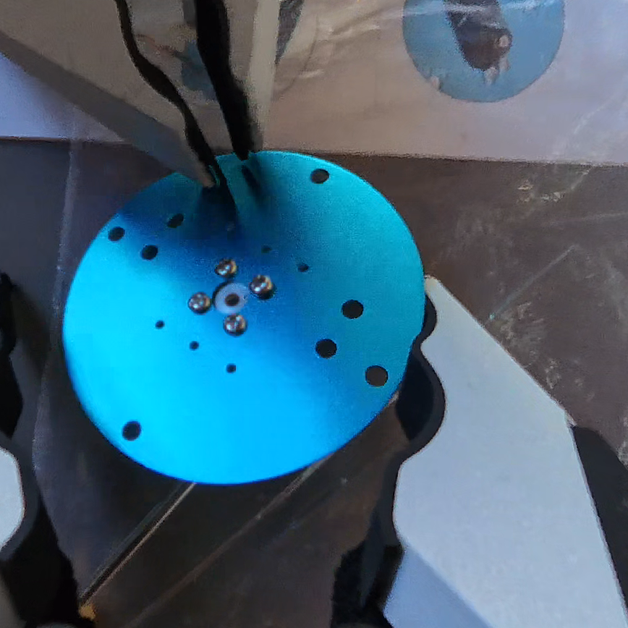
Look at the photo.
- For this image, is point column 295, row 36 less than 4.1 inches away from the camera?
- no
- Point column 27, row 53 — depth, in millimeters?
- 94 millimeters
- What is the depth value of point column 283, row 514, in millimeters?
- 153 millimeters
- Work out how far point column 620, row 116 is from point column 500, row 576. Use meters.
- 0.135 meters
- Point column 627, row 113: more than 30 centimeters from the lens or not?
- no
